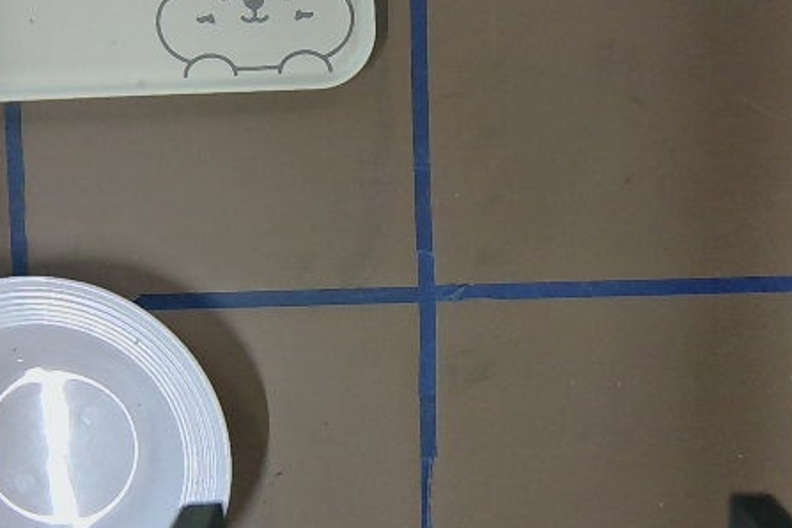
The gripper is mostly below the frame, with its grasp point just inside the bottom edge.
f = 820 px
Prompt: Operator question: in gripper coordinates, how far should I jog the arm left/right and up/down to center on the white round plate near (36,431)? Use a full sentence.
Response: Move the gripper 0.243 meters to the left and 0.109 meters down.

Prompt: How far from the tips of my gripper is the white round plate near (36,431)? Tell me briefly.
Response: Roughly 0.426 meters.

